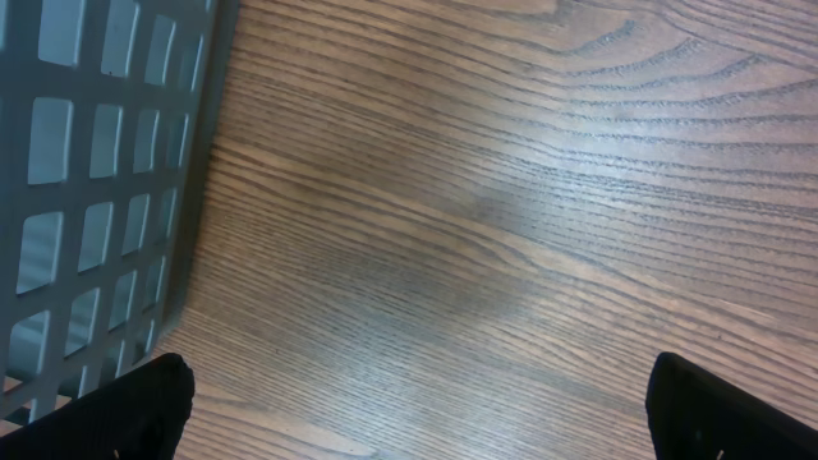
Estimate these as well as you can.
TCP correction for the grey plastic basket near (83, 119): 105 millimeters left / 46 millimeters up
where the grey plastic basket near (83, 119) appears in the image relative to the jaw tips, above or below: above
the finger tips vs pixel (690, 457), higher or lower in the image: higher
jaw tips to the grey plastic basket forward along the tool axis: 64 millimeters
